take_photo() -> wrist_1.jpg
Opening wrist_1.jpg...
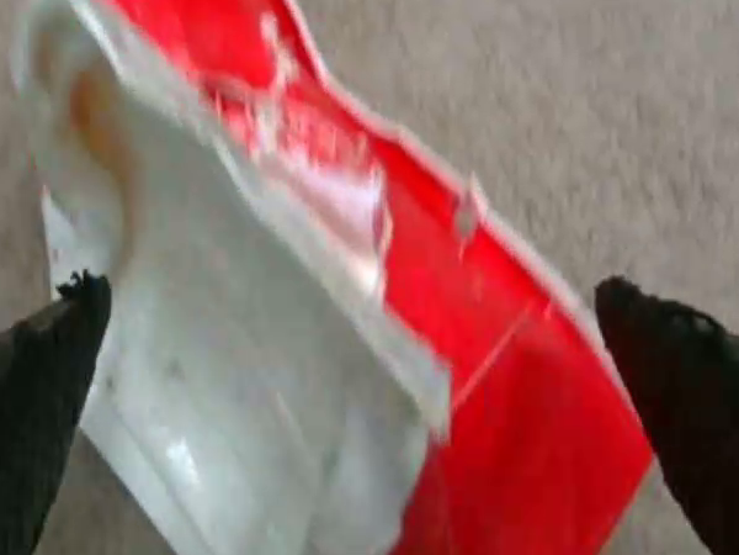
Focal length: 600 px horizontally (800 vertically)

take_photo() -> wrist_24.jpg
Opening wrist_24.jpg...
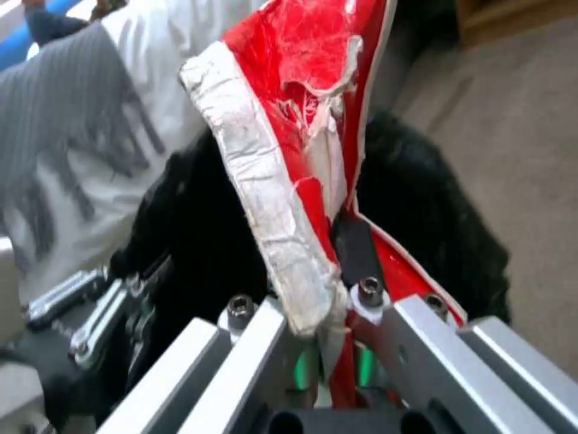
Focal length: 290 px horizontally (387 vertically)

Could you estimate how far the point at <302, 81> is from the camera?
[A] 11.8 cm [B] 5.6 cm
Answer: A
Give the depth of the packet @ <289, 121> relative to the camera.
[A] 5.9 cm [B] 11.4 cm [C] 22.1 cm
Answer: B
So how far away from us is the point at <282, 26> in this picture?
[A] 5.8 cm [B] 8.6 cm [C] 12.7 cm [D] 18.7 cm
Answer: C
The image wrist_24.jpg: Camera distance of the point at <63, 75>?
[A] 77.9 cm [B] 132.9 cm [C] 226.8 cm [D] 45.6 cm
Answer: D
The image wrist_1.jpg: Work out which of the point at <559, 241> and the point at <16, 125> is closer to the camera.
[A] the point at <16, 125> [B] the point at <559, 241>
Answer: A
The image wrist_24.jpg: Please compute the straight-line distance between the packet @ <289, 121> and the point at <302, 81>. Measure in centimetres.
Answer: 1.5 cm
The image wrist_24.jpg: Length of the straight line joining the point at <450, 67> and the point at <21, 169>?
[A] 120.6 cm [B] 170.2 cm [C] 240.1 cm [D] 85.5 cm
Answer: A
